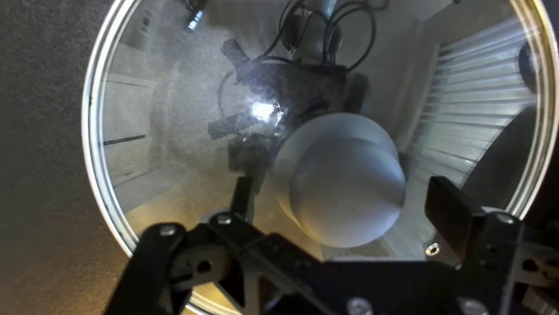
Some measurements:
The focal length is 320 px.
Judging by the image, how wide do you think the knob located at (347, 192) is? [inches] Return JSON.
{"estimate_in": 1.9}
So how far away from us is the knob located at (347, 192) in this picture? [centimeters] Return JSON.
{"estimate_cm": 13.1}
